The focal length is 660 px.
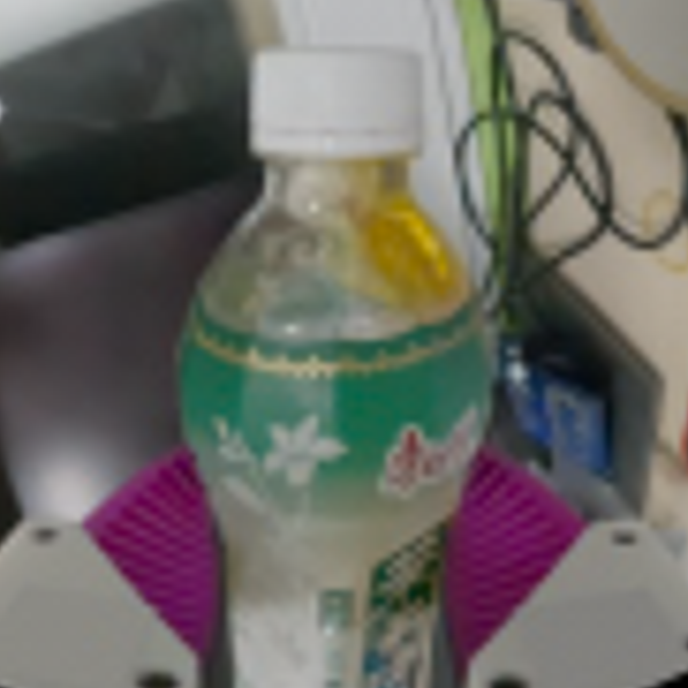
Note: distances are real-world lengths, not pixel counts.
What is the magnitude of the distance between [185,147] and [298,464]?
381 millimetres

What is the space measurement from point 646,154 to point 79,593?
31.2 cm

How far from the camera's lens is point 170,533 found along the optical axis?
117 millimetres

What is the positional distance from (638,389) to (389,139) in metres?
0.338

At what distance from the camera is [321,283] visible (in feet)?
0.336

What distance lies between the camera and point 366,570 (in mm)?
119

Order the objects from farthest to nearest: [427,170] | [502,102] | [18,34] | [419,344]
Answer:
[427,170] → [502,102] → [18,34] → [419,344]

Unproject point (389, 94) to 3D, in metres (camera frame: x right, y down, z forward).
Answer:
(0.007, -0.039, 0.100)

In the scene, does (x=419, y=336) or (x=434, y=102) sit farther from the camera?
(x=434, y=102)

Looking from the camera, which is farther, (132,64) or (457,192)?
(457,192)

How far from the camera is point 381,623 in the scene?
0.419ft

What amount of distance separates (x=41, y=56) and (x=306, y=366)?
384 mm

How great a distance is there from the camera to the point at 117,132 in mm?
420

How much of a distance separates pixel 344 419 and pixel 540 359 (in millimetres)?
375

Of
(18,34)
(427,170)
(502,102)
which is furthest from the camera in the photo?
(427,170)

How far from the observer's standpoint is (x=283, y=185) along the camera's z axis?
108 mm

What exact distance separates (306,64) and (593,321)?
37.3 centimetres

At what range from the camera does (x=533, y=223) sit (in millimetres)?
476

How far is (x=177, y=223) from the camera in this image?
38.5 centimetres

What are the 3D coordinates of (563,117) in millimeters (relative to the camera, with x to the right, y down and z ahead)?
(134, -130, 366)

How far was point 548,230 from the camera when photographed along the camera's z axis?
465 millimetres

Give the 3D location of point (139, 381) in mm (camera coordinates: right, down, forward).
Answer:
(-130, 29, 416)
